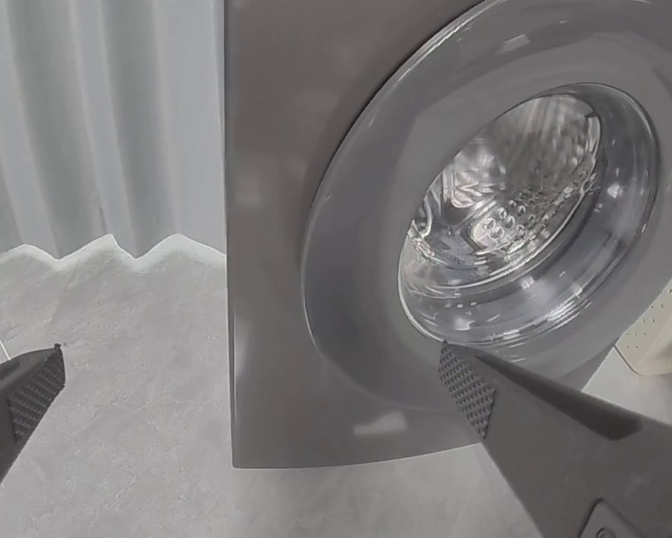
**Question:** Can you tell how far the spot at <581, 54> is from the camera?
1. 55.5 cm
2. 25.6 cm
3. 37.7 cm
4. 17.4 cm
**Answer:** 2.

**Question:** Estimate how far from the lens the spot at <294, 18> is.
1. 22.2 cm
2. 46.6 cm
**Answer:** 1.

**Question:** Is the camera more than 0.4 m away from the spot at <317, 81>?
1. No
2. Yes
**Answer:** 1.

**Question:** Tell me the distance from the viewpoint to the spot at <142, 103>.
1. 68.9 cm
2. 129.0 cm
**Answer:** 1.

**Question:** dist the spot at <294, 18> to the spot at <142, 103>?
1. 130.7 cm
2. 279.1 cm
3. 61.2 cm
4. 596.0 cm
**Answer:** 3.

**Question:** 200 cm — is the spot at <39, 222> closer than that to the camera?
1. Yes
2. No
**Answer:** 1.

